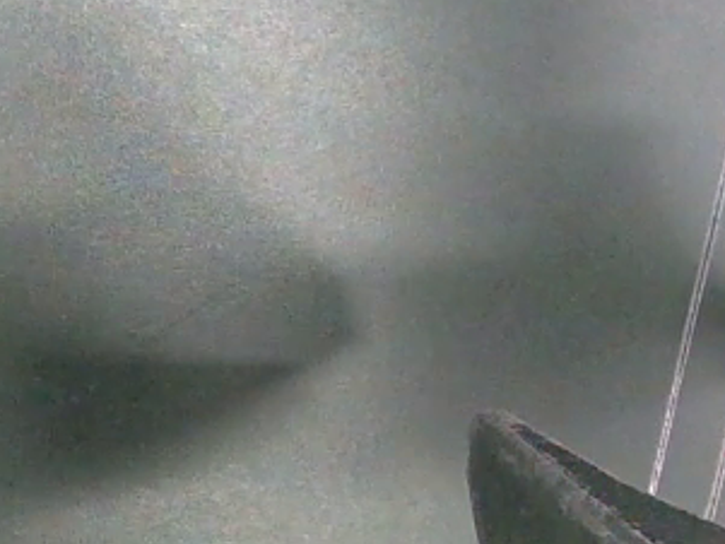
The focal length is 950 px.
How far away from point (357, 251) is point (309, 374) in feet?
0.080

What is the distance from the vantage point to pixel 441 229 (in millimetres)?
180

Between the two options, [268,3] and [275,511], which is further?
[275,511]

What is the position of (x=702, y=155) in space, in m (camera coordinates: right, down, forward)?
(0.067, -0.023, 0.201)

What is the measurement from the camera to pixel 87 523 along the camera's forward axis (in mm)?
161

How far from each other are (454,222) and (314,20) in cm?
4.6

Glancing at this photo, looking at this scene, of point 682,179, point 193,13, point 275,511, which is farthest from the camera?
point 682,179

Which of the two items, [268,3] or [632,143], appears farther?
[632,143]

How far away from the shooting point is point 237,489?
0.568 feet

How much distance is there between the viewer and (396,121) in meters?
0.171

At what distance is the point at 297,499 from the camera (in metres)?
0.179

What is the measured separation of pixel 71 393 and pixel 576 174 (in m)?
0.104

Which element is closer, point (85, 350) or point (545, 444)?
point (545, 444)

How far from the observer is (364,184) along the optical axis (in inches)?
6.71

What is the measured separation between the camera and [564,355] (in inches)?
7.87

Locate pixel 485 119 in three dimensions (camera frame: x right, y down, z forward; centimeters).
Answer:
(2.2, -2.8, 17.9)

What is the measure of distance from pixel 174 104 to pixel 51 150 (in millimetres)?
21

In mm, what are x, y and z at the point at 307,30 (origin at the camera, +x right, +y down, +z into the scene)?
(-10, -40, 159)

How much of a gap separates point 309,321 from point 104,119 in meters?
0.052

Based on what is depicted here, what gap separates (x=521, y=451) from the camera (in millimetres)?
129

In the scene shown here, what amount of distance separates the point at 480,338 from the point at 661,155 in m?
0.051

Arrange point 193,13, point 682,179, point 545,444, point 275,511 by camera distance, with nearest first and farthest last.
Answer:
point 545,444 < point 193,13 < point 275,511 < point 682,179

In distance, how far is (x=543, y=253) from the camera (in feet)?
0.629
